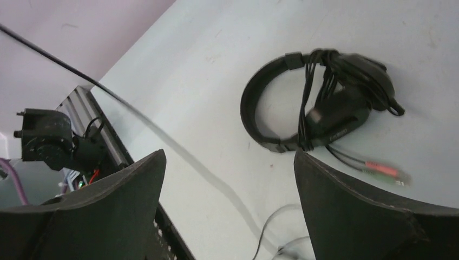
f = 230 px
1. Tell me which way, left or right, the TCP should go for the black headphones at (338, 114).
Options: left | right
right
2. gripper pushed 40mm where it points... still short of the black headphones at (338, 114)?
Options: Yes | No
Yes
